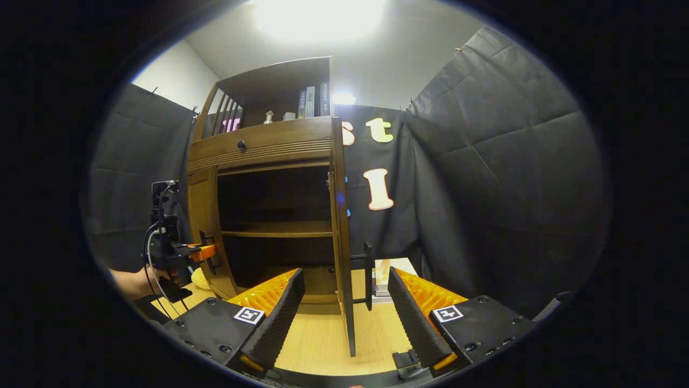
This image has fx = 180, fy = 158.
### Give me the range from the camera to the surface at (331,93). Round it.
~49 cm.

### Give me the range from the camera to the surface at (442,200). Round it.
~91 cm.

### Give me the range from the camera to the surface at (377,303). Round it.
~56 cm.

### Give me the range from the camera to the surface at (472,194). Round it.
~63 cm.

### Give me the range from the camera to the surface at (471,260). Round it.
~63 cm.

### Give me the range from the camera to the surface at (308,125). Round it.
~47 cm.

